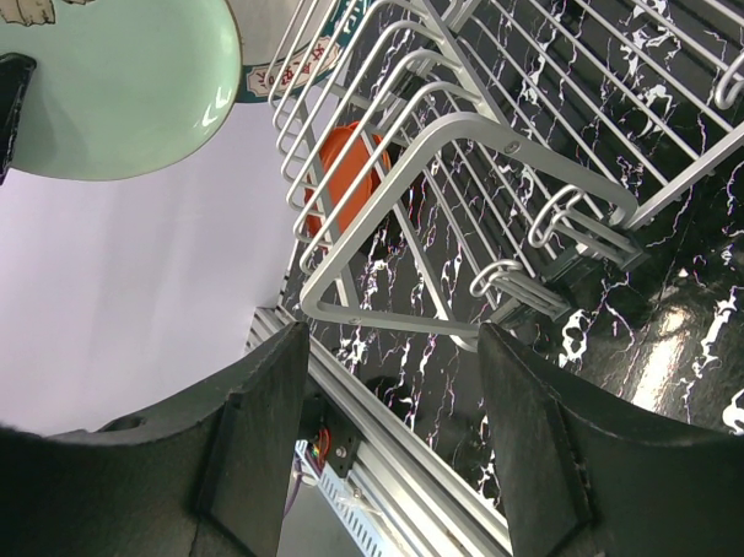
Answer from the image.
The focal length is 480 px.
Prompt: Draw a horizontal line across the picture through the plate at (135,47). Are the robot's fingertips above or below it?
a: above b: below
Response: b

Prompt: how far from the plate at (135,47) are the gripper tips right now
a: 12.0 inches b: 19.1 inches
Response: a

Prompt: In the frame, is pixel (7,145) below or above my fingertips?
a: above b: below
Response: a

